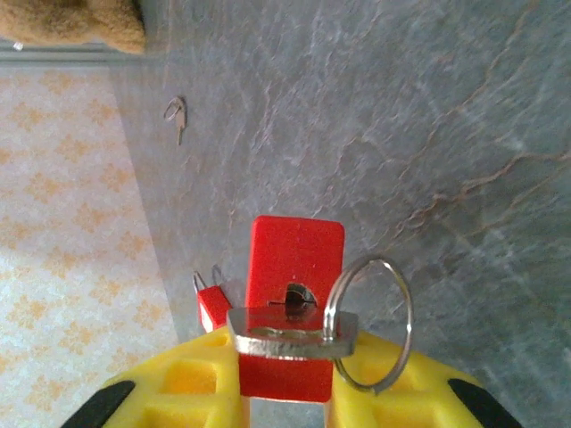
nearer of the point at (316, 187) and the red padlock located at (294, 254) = The red padlock located at (294, 254).
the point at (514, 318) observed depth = 8.8 centimeters.
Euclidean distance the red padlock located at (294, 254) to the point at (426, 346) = 6.7 centimeters.
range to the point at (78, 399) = 60.5 centimeters.
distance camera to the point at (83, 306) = 63.4 centimeters.
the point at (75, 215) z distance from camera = 65.8 centimeters.
